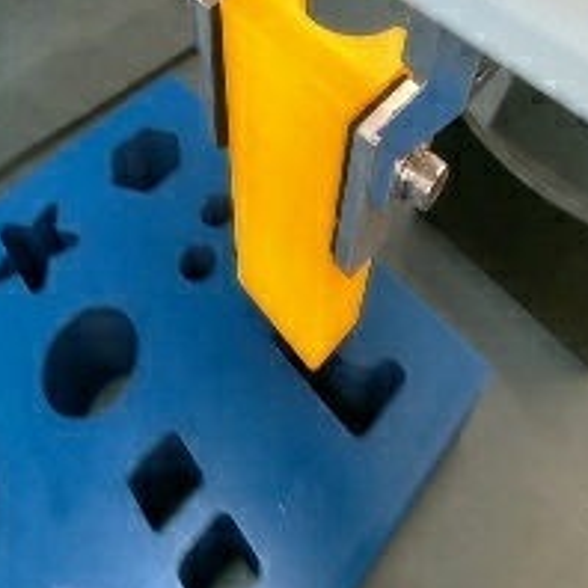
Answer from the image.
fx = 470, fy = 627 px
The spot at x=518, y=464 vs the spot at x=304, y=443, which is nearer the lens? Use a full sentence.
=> Depth-wise, of the spot at x=518, y=464 and the spot at x=304, y=443, the nearer is the spot at x=304, y=443.
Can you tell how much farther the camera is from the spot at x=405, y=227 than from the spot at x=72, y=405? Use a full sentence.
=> Along the depth axis, the spot at x=405, y=227 lies beyond the spot at x=72, y=405 by 7.6 cm.
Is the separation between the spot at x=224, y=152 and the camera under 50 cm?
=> yes
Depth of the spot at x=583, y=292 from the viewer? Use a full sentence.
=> The distance from the camera to the spot at x=583, y=292 comes out to 23.5 cm.
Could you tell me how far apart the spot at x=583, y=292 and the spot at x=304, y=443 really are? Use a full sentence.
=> The segment joining the spot at x=583, y=292 and the spot at x=304, y=443 has a length of 15.4 cm.
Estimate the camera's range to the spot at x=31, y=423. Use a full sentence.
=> The range from the camera to the spot at x=31, y=423 is 18.6 cm.
